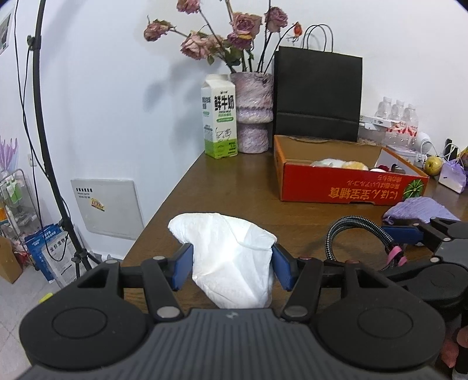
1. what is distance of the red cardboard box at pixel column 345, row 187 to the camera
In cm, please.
roughly 35.6 cm
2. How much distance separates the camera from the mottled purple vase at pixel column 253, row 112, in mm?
roughly 581 mm
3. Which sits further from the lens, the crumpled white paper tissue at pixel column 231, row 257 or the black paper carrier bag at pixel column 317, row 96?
the black paper carrier bag
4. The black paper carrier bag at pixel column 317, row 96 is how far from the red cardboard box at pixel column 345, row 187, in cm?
roughly 33.2 cm
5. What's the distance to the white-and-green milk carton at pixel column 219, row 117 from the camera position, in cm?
roughly 56.1 cm
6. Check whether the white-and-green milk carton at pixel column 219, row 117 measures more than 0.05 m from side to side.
yes
